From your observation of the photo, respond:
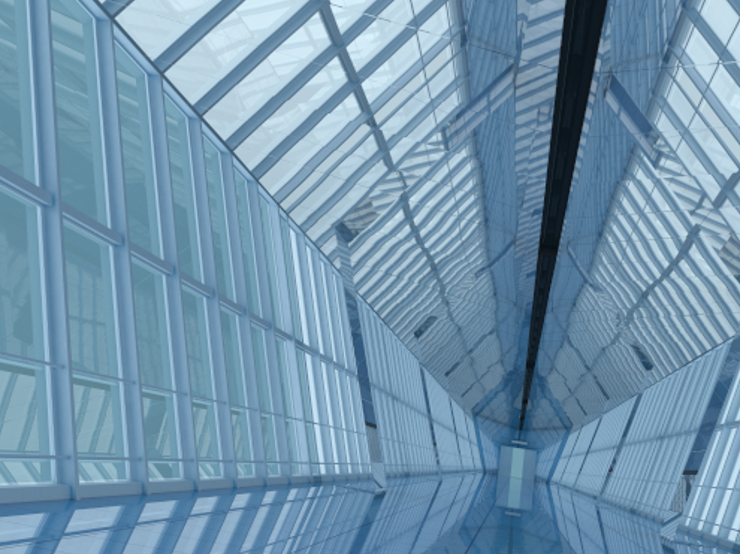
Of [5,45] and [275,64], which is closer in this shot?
[275,64]

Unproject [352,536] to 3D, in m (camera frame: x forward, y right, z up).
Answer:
(10.96, -0.16, -2.03)

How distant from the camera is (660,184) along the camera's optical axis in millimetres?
13615

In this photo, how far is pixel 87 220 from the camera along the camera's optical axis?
1138 centimetres

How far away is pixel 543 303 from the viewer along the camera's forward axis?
24.8m

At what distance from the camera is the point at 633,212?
1517cm

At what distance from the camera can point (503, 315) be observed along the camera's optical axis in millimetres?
27708

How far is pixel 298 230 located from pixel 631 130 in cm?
1236

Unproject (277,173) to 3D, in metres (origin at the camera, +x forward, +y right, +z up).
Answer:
(19.24, -1.40, 1.57)

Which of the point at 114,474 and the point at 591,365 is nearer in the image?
the point at 114,474

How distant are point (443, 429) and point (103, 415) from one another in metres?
34.4

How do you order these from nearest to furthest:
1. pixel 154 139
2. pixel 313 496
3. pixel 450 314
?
1. pixel 154 139
2. pixel 313 496
3. pixel 450 314

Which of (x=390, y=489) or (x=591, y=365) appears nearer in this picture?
(x=390, y=489)

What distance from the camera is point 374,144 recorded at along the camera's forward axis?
14561 millimetres

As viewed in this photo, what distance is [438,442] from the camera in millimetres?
60283

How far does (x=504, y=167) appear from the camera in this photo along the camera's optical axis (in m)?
13.4

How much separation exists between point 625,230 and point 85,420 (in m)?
14.7

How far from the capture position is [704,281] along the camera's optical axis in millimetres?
21558

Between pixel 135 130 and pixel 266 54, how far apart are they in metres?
21.1

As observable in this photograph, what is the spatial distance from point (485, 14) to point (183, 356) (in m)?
6.77

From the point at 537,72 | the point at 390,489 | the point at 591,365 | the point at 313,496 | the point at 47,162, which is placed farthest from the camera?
the point at 591,365

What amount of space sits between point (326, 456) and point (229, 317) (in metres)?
9.36

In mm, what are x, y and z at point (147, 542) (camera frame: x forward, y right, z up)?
(7772, -1290, -1480)
